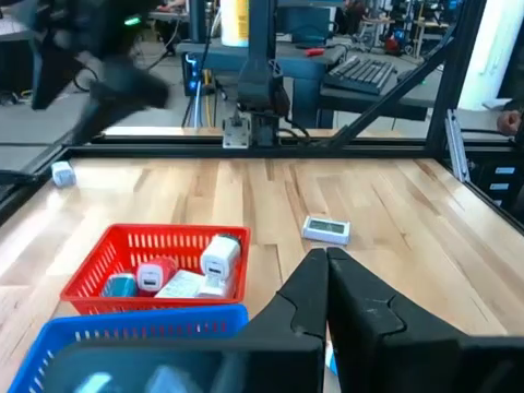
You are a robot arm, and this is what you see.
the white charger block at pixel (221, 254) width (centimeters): 3.1
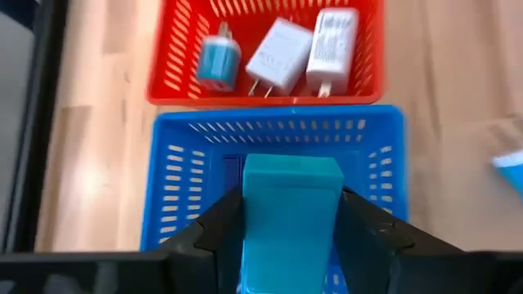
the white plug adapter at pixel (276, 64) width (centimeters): 3.8
